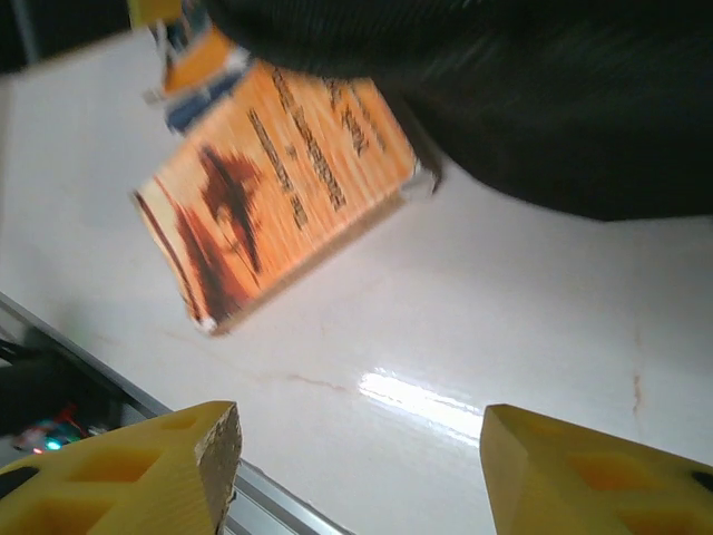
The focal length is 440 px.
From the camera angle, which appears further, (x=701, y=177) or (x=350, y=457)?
(x=350, y=457)

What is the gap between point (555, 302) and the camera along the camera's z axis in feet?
0.57

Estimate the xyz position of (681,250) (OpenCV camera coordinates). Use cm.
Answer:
(11.4, -0.5, 15.0)

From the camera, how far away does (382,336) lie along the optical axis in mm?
217

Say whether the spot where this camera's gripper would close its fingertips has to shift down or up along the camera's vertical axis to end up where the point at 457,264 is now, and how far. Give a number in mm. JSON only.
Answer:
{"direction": "up", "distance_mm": 35}

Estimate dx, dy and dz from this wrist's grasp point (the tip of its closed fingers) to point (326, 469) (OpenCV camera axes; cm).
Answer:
(-1.6, 7.6, 14.1)

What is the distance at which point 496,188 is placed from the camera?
185mm

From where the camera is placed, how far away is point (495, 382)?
185 mm

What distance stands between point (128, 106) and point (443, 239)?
30.4 centimetres

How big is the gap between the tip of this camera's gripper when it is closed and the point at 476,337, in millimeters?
110

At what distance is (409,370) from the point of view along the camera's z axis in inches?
8.20

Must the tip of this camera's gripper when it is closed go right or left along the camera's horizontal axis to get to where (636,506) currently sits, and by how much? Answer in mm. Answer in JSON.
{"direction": "right", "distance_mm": 36}

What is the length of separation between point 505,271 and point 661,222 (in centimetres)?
5.7

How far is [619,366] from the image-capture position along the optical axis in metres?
0.16

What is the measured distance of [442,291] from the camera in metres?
0.20

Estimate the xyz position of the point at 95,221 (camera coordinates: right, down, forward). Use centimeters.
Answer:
(-23.1, -4.0, 38.9)

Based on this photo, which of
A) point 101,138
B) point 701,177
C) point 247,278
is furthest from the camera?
point 101,138

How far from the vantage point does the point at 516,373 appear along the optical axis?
0.591ft

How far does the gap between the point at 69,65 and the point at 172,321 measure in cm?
30.1

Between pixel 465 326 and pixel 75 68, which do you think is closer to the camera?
pixel 465 326

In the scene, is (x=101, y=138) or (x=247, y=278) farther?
(x=101, y=138)

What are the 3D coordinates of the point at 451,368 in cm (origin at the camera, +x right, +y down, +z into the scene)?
(4.4, 4.6, 19.6)

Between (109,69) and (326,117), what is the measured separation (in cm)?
28.1

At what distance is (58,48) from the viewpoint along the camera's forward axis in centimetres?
14.4

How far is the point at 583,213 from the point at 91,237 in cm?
39.4

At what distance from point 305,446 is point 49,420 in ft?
0.90

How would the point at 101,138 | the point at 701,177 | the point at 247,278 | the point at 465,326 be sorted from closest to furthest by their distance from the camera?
1. the point at 701,177
2. the point at 465,326
3. the point at 247,278
4. the point at 101,138
